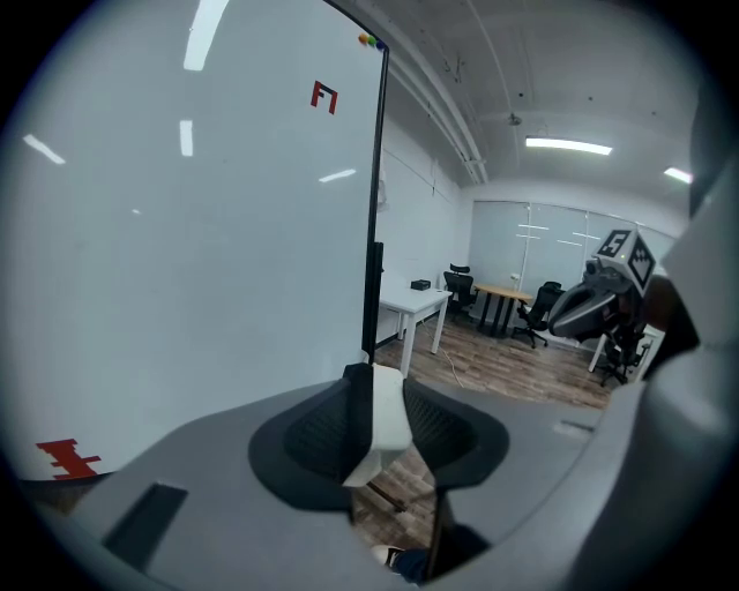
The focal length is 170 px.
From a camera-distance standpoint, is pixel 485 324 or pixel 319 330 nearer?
pixel 319 330

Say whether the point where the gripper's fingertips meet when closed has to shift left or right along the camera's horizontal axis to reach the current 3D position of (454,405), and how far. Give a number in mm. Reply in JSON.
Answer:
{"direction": "right", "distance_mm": 28}

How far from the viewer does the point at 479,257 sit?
123.95 inches

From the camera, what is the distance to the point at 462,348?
84.53 inches

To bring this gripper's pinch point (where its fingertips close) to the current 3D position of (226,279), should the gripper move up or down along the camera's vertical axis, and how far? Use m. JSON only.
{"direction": "up", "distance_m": 0.072}

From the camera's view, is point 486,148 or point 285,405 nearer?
point 285,405

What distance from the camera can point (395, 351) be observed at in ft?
6.678

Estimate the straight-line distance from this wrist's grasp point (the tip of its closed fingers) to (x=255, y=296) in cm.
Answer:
19.7

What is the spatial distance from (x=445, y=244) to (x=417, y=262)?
1.027 meters

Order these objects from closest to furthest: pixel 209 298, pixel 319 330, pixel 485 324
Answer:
pixel 209 298 < pixel 319 330 < pixel 485 324

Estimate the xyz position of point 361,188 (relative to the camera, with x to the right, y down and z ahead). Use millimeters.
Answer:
(-17, -205, 305)

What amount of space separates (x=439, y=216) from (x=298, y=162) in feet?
9.324

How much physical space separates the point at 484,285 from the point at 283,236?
3.378 meters

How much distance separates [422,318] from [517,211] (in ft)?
9.013

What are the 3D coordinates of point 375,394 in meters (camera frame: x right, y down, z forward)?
(0.003, 0.059, 0.096)

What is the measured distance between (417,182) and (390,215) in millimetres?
753

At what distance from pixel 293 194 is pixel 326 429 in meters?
0.268

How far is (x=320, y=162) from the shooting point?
0.750 ft

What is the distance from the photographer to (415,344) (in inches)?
86.69

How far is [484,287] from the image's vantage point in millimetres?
2594

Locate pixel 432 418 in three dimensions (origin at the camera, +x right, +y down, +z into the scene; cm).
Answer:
(2.9, 5.8, 7.0)

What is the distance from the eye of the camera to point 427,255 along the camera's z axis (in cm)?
247.1

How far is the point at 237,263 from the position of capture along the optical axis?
0.183 m

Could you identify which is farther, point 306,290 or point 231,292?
point 306,290

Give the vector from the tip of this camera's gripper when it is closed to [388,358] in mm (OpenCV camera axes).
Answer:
(191, 660, 1784)

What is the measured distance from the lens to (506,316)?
8.591ft

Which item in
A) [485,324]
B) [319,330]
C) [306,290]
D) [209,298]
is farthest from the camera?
[485,324]
